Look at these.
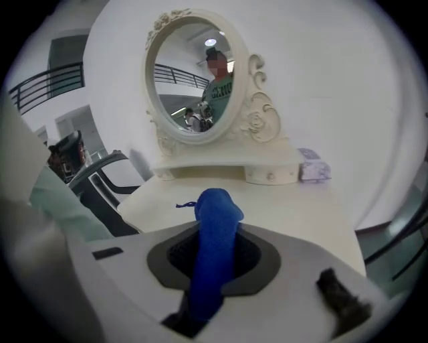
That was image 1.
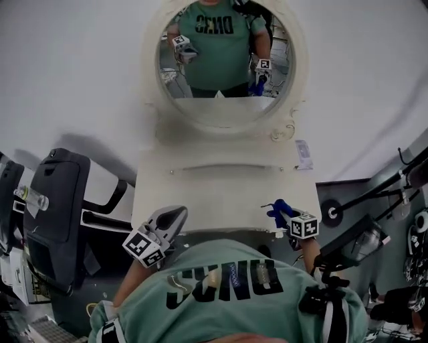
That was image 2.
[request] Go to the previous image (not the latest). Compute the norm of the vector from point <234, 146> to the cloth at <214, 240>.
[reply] 394 millimetres
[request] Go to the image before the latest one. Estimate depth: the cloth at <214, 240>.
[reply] 75 millimetres
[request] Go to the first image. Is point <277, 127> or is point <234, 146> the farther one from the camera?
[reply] Point <234, 146>
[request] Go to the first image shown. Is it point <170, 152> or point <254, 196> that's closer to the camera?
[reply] Point <254, 196>
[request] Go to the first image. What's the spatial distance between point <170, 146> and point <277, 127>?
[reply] 546 millimetres
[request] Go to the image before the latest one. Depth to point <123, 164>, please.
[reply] 640 millimetres
